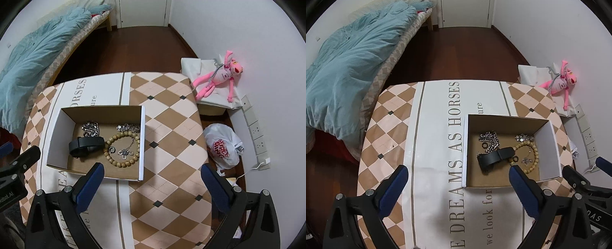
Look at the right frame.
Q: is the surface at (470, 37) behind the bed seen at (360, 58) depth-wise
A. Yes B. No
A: A.
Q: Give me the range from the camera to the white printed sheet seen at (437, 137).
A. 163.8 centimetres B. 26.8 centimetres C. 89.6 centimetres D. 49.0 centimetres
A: B.
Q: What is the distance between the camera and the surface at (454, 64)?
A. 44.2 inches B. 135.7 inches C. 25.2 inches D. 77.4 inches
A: A.
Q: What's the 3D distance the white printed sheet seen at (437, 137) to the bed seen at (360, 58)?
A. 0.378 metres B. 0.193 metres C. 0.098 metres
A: A.
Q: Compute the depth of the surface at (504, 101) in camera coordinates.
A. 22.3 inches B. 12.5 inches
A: B.
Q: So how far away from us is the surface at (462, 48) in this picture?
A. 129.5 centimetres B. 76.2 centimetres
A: A.
